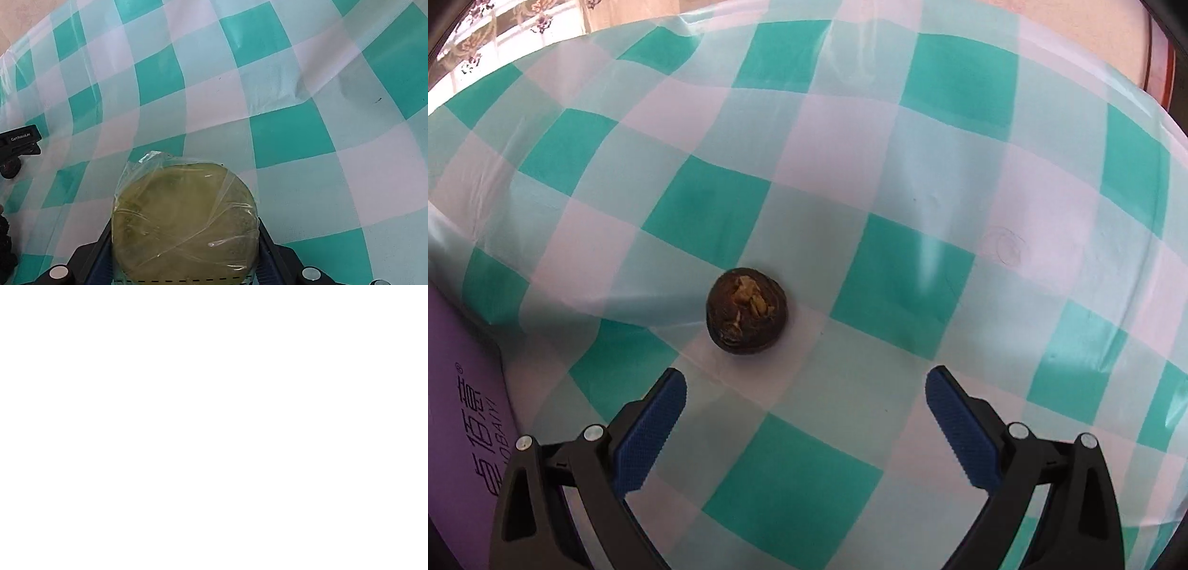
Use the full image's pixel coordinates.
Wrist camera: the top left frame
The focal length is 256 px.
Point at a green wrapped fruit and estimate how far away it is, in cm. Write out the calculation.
Location: (185, 231)
Edge pixels: (110, 218), (259, 244)
Size in pixels = √((259 − 110)² + (244 − 218)²) = 151 px
Physical size ≈ 6.1 cm
Distance = focal length × physical size / size in pixels = 256 × 6.1 / 151 = 10.3 cm
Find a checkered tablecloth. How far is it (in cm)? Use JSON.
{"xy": [370, 60], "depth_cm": 12.7}
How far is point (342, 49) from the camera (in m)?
0.148
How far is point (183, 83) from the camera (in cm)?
25.3
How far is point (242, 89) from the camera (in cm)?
21.9
